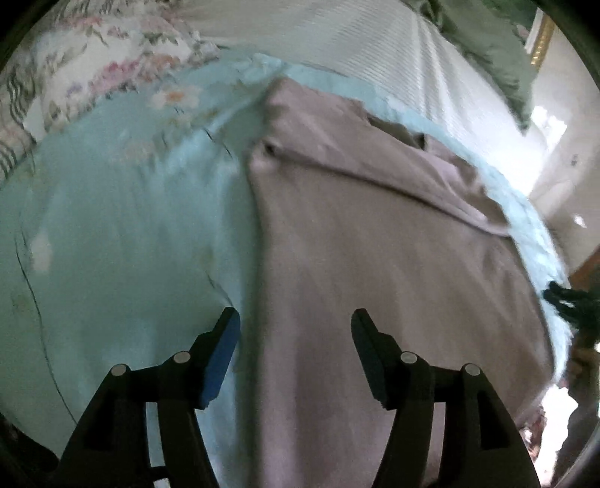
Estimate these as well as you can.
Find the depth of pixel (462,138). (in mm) That's 520 millimeters.
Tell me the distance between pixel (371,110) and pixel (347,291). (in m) About 0.409 meters.
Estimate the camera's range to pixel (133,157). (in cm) 17.5 centimeters, roughly.
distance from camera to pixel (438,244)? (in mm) I'd say 225 millimeters.
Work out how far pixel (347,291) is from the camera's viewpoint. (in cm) Its depth is about 15.9 centimeters.
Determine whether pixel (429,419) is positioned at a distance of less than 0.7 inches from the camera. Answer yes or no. no
